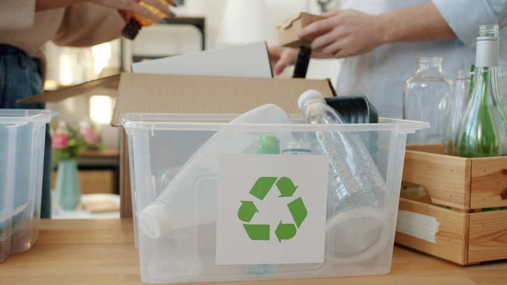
Operator: What would you say the width of the plastic bottle near (349, 187) is, in cm?
Robot: 7.1 cm, roughly.
Operator: Please work out how wide the clear glass bottle near (430, 104) is. [cm]
Robot: Close to 8.2 cm.
Operator: Between the brown cardboard near (186, 101) and the plastic bottle near (349, 187), which is at greater depth?
Robot: The brown cardboard lies farther out.
